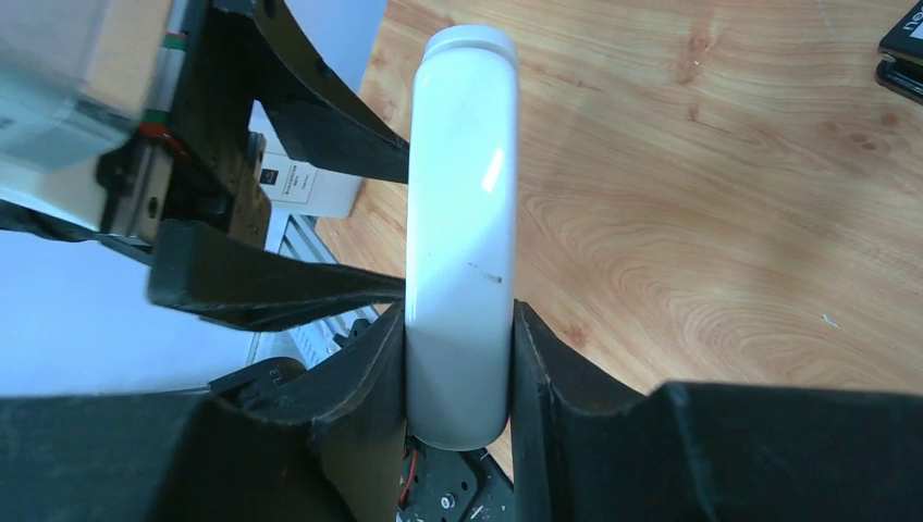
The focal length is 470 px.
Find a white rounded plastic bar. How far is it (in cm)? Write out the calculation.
Position in the image: (466, 82)
Endpoints: (455, 449), (467, 26)
Size in pixels = sqrt((467 - 455)^2 + (449 - 26)^2) = 423 px
Physical size: about 10.6 cm
Distance from the camera = focal length * physical size / size in pixels = 470 * 10.6 / 423 = 11.8 cm
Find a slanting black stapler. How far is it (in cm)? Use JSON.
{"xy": [898, 73], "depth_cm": 18.2}
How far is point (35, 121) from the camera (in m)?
0.09
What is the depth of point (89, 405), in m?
0.03
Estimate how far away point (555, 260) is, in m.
0.30
